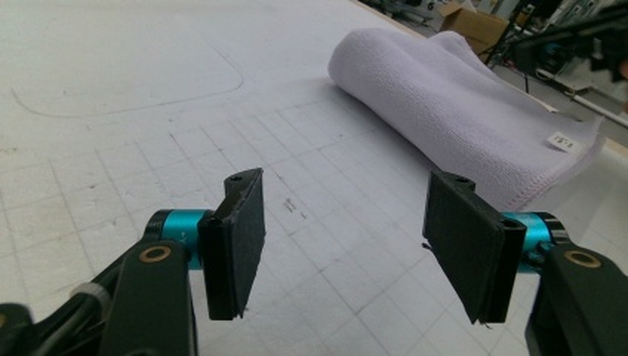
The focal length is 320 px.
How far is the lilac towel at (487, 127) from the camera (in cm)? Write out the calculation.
True size ≈ 18.5 cm
Edges: (342, 41), (568, 175)
Apparent size = sqrt((568 - 342)^2 + (175 - 41)^2) = 263 px
Depth = focal length * true size / apparent size = 320 * 18.5 / 263 = 22.5 cm
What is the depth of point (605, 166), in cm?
31.9
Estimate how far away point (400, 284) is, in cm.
15.6
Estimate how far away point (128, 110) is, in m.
0.198
